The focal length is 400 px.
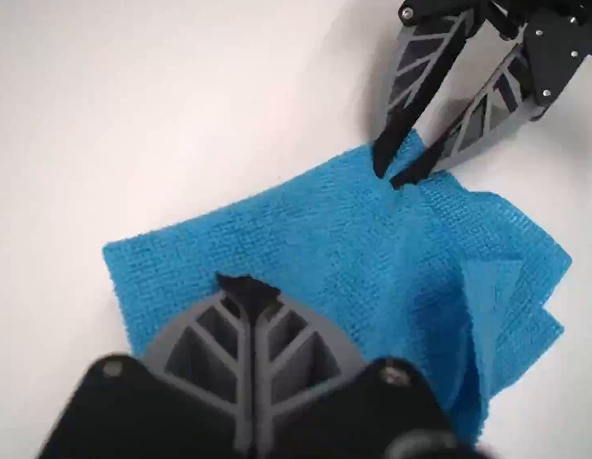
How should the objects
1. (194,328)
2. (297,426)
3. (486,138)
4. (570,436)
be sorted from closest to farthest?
(297,426) < (194,328) < (570,436) < (486,138)

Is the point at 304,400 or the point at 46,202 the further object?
the point at 46,202

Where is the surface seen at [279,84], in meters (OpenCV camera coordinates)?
(-0.008, -0.081, 0.214)

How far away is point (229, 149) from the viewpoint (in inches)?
7.61

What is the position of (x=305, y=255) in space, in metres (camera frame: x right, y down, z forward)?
(0.004, 0.010, 0.154)

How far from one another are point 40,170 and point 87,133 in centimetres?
3.3

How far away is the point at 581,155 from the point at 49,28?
36.0cm

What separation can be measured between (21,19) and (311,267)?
1.071ft

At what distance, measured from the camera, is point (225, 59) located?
0.23 metres

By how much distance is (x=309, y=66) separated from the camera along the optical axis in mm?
220

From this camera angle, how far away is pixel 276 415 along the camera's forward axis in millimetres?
70

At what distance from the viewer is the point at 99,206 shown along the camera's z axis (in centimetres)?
18.1

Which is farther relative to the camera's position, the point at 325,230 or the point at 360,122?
the point at 360,122

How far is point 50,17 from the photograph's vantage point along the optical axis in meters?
0.27

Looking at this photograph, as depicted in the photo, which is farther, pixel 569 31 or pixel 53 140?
pixel 53 140

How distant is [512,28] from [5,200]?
0.27 metres

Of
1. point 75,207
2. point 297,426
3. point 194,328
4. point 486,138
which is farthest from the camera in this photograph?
point 75,207

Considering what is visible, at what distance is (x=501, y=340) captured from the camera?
13.8 centimetres

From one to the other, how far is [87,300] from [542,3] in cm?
22.1

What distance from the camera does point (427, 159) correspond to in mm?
169

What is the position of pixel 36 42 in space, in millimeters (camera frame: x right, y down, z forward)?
(-195, -139, 254)

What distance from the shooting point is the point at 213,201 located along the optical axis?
0.18m

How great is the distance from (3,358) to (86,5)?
271 mm
